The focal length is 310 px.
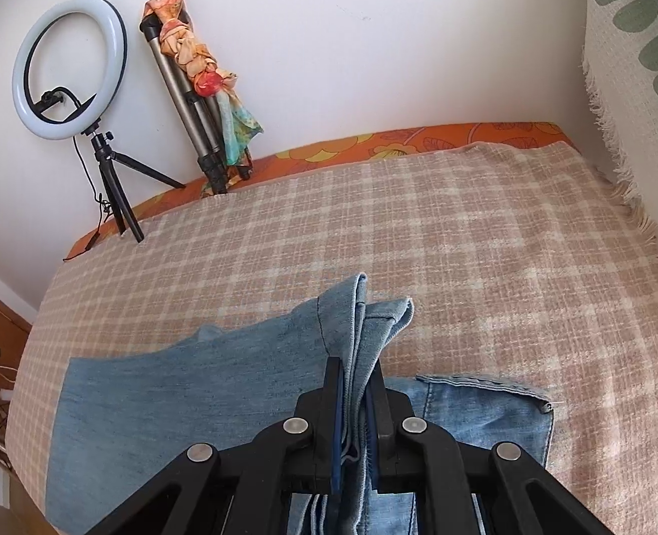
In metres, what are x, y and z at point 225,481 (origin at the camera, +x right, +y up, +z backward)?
(-0.025, -0.050, -0.057)

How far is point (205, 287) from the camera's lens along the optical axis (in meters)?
0.334

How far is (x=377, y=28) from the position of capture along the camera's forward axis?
30.6 cm

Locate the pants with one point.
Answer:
(169, 413)

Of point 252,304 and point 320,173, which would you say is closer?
point 252,304

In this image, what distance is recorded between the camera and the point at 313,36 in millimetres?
322

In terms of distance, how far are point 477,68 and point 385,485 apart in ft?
1.518

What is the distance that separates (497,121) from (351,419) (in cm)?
47.0

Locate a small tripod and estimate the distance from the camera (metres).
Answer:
(104,155), 0.391 metres

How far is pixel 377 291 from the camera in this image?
10.39 inches

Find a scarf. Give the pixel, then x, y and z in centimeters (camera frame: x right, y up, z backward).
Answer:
(199, 87), at (-16.6, 22.9, -31.9)

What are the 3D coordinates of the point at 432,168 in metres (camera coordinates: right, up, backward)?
(0.121, 0.120, -0.342)

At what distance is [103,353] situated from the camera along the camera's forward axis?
327 mm

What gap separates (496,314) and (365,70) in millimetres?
347

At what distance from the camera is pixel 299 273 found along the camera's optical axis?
0.302 meters

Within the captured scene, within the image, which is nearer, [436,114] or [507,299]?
[507,299]

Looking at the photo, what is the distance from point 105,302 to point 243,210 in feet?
0.882

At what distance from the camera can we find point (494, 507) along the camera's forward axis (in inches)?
1.81

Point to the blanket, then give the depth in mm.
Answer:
(445, 247), 270 mm

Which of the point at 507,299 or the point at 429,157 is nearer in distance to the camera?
the point at 507,299

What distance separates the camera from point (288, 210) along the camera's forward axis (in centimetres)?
37.0
